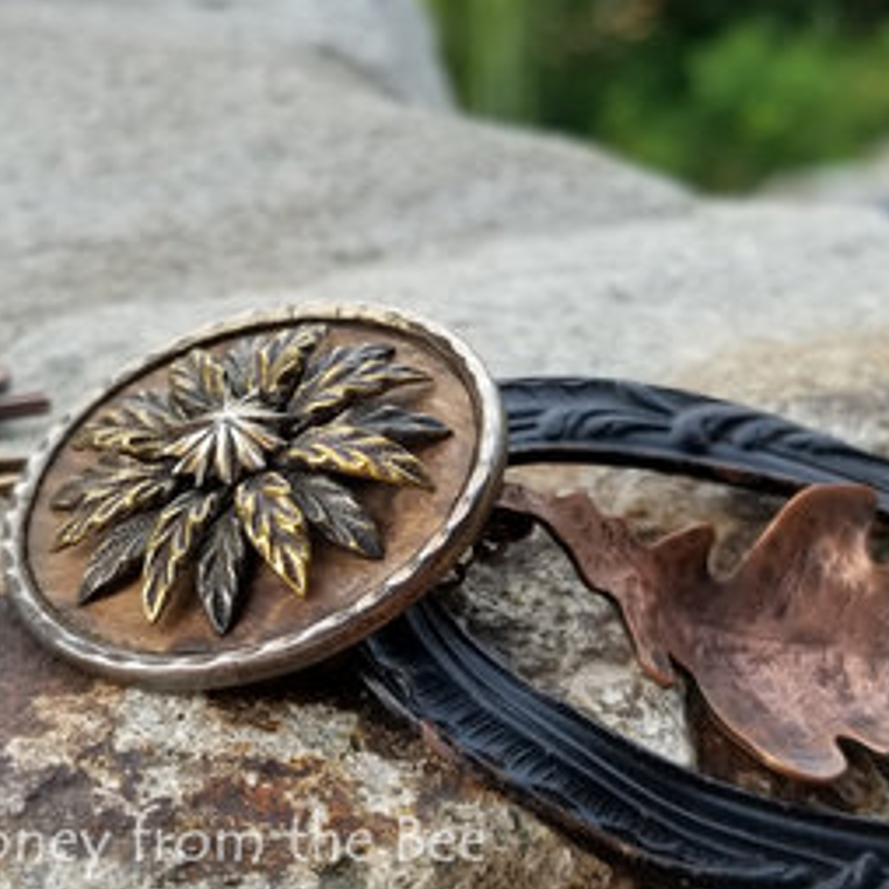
distance from camera to the black oval frame near [817, 841]?
A. 66 cm B. 34 cm C. 18 cm
Answer: C
What is the maximum extent of the brass flower motif near [243, 467]?
A. 4 cm B. 3 cm
Answer: B
Whats the length of the soldered metal rim near [320, 628]
A. 12 cm B. 22 cm C. 6 cm D. 3 cm
Answer: D
how long the dark brown cabochon near [330, 565] in real life
A. 9 cm B. 15 cm C. 5 cm D. 3 cm
Answer: D
